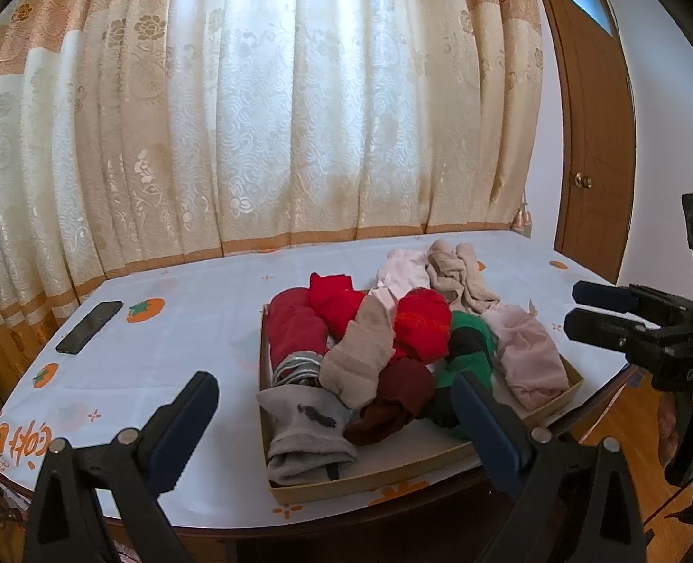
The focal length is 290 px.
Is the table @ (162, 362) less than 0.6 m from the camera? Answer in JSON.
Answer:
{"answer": true}
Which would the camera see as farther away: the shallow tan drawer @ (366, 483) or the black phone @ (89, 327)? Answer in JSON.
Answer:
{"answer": "black phone"}
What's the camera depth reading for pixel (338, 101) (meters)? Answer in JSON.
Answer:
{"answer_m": 0.536}
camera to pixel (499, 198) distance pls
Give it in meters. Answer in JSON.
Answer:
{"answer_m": 0.724}
